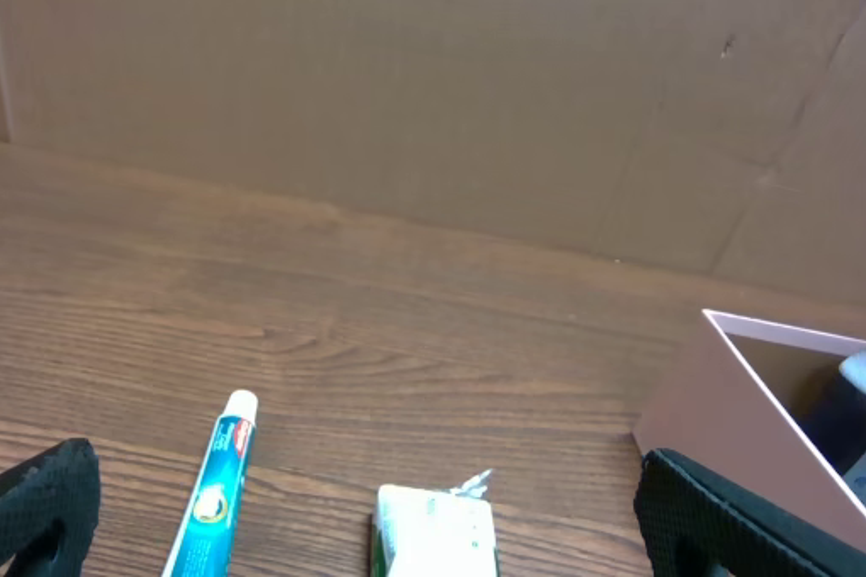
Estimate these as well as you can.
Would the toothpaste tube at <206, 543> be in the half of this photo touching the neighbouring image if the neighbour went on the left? yes
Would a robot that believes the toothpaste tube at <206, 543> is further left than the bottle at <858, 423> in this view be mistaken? no
